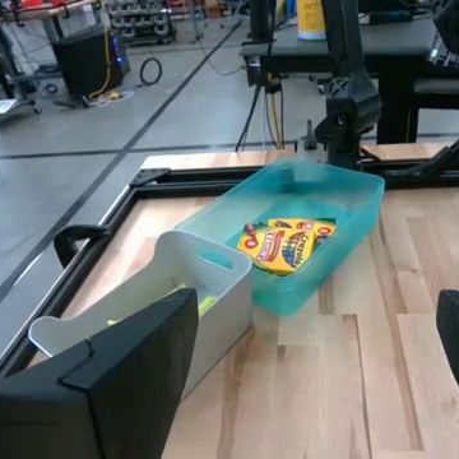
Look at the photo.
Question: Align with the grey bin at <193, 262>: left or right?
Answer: Left

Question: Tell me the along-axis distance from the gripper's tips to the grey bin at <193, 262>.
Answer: 36.7 cm

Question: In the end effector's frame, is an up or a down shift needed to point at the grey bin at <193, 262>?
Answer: Down

